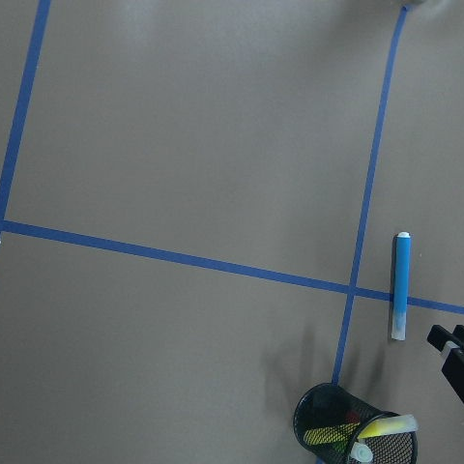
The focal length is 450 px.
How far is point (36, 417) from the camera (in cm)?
42.2
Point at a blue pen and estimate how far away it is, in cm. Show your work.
Pixel: (403, 241)
Edge pixels: (398, 339), (403, 232)
Size in pixels = √((403 − 398)² + (339 − 232)²) = 107 px
True size ≈ 13.3 cm
Distance from the camera = focal length × true size ÷ size in pixels = 450 × 13.3 ÷ 107 = 55.9 cm
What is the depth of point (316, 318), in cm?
52.4
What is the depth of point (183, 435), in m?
0.47
